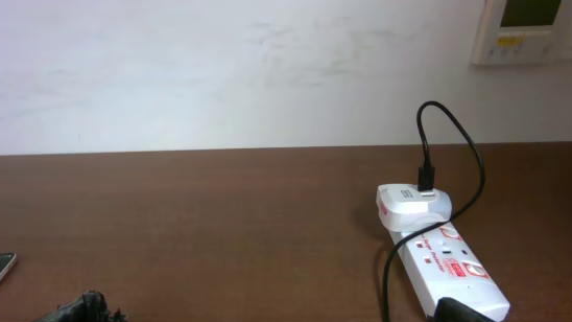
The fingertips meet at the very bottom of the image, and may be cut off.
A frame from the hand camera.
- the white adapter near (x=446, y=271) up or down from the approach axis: Down
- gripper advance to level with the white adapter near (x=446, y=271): 17.4 cm
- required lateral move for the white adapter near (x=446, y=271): Right
